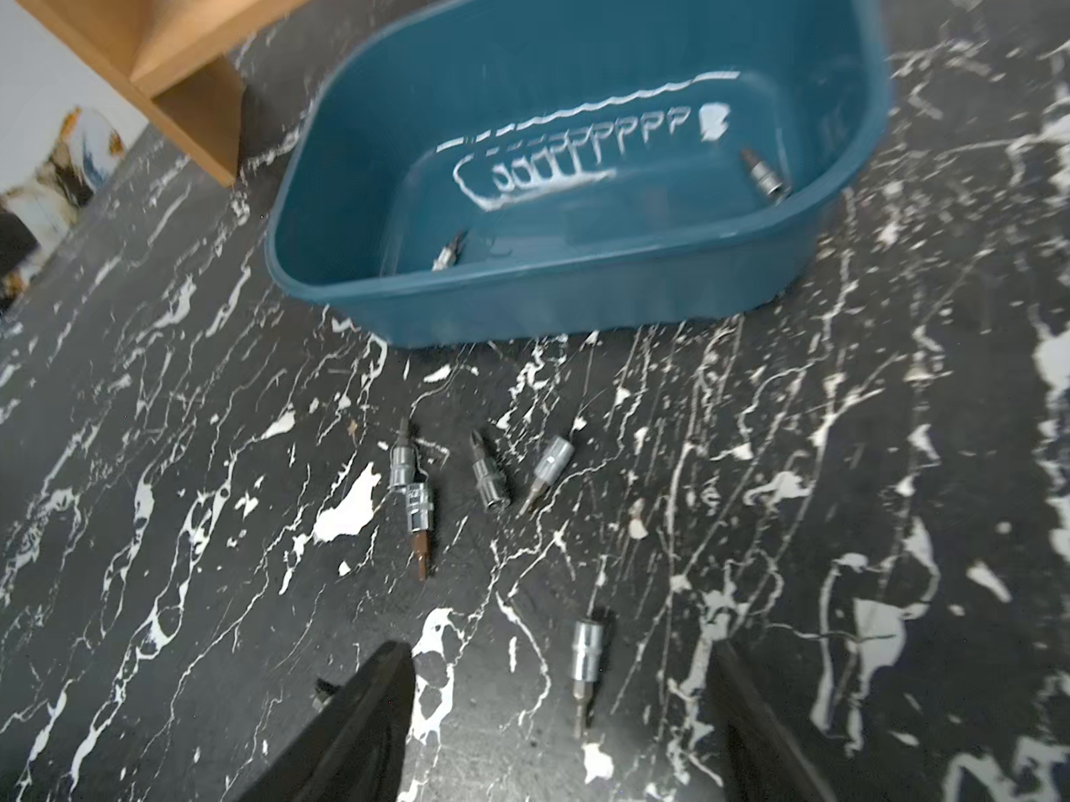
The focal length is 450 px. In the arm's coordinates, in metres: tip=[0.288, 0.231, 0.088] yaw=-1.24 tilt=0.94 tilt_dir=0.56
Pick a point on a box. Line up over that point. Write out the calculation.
Box: pixel (564, 299)
Where the gripper would land: (626, 651)
Error right in the picture ≈ -0.011 m
Error up in the picture ≈ 0.117 m
Picture right, in the arm's axes = (cos(yaw), sin(yaw)) = (cos(-1.24), sin(-1.24)) = (0.325, -0.946)
Picture up, in the arm's axes = (-sin(yaw), cos(yaw)) = (0.946, 0.325)
Move = error right * picture right + error up * picture up = -0.011 * (0.325, -0.946) + 0.117 * (0.946, 0.325) = (0.107, 0.048) m
New position = tip + move = (0.288, 0.231) + (0.107, 0.048) = (0.395, 0.279) m
Length of the move = sqrt(0.107^2 + 0.048^2) = 0.117 m
Lined up already (within 0.02 m)? 0.117 >= 0.02, so no
